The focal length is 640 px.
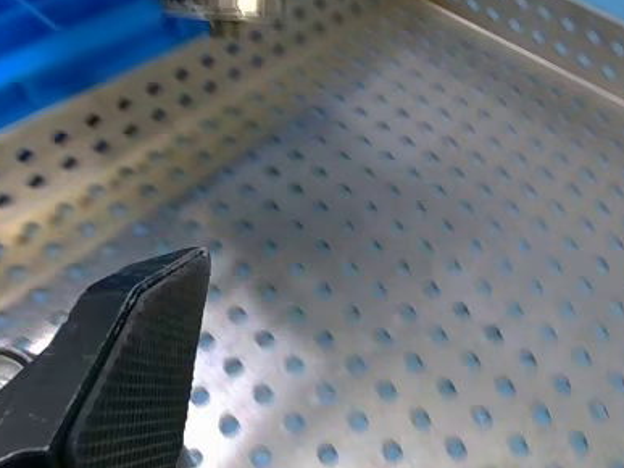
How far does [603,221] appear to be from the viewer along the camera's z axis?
0.821 ft

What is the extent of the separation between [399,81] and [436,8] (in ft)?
0.233

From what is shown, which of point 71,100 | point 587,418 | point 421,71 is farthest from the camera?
point 421,71

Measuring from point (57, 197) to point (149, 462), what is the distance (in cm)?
19.2

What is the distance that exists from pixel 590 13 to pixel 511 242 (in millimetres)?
143

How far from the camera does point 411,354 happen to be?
0.702 feet

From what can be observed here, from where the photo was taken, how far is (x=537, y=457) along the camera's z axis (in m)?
0.192

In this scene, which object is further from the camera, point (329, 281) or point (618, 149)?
point (618, 149)

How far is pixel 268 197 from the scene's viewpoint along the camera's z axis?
25.7 centimetres

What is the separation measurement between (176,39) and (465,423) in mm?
195

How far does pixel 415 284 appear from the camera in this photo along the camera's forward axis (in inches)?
9.09

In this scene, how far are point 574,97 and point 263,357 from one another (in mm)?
200

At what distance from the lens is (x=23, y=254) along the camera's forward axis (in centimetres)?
23.2

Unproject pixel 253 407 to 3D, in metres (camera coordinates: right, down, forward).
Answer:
(-0.018, 0.054, 0.201)

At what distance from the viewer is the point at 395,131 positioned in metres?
0.283

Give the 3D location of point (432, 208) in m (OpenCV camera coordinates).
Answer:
(0.049, -0.010, 0.253)

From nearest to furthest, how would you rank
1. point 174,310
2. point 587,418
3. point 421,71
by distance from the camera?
point 174,310, point 587,418, point 421,71

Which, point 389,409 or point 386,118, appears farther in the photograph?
point 386,118

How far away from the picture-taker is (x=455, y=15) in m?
0.355

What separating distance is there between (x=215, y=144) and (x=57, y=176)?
0.207 feet

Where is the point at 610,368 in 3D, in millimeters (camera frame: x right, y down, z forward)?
(100, 45, 209)

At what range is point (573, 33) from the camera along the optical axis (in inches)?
12.29
